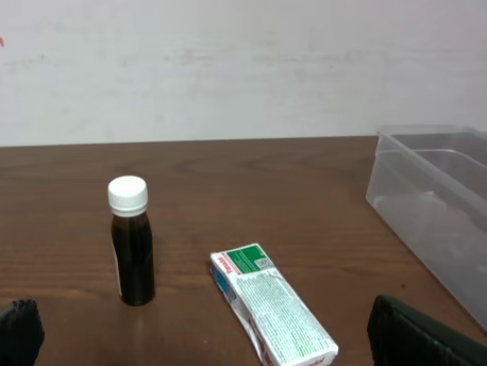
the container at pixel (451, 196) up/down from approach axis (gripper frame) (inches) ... down by 2.7
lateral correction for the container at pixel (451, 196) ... right
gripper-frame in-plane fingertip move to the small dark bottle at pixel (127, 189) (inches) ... left by 2.0, then down by 1.6
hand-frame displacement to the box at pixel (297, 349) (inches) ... right by 2.8, then down by 5.2, then forward by 3.8
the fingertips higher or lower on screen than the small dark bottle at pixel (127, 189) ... lower
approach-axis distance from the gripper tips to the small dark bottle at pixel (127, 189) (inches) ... 6.4
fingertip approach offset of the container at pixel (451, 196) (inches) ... 8.1
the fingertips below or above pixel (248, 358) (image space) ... above
